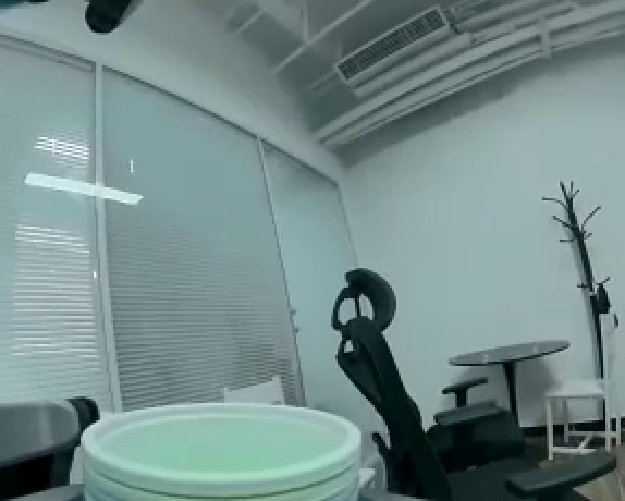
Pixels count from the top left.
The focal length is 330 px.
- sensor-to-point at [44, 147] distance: 0.95 metres
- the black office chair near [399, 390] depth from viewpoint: 0.63 metres
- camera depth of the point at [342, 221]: 2.98 metres
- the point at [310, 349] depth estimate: 1.92 metres
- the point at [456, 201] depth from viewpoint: 2.81 metres
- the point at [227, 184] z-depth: 1.76 metres
